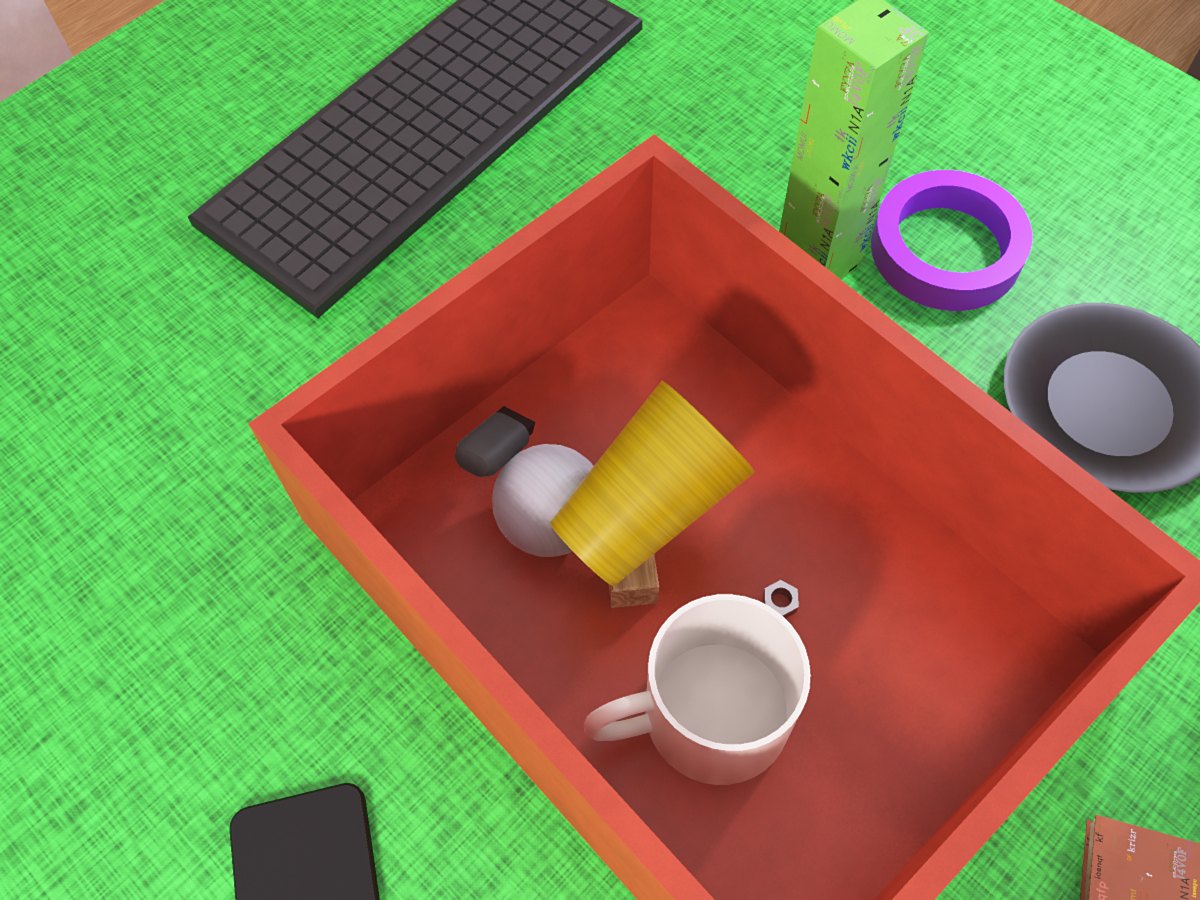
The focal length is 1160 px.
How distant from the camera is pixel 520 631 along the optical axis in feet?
2.237

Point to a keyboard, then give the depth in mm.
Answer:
(407,140), 850 mm

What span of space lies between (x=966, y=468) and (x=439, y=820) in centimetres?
35.3

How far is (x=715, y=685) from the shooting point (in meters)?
0.660

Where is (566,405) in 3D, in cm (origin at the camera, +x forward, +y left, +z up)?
(75.6, 2.2, 2.9)

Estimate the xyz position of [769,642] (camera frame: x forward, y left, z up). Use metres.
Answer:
(0.637, -0.093, -0.106)

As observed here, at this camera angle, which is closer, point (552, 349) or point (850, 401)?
point (850, 401)

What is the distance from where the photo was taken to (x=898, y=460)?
2.318ft

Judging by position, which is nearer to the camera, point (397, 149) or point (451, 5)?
point (397, 149)

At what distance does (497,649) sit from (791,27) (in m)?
0.559

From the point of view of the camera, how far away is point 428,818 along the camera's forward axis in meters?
0.634

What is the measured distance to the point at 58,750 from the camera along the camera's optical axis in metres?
0.655

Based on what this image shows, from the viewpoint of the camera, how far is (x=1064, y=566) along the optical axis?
2.105 ft

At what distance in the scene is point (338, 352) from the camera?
782 mm

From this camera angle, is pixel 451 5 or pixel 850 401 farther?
pixel 451 5

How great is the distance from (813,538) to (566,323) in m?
0.214

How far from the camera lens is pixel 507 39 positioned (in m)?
0.903

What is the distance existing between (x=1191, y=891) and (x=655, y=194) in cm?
49.1

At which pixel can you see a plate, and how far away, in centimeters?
(1111, 393), 75.3 centimeters
